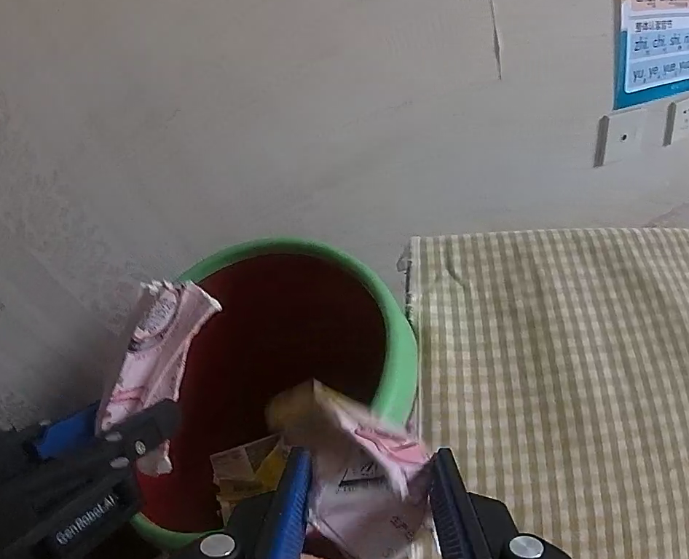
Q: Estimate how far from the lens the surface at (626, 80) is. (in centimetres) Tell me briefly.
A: Approximately 48.9 cm.
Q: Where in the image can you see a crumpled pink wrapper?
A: (368, 482)
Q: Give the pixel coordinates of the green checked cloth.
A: (659, 431)
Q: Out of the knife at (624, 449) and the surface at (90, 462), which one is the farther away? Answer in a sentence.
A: This image doesn't seem to have a knife in it.
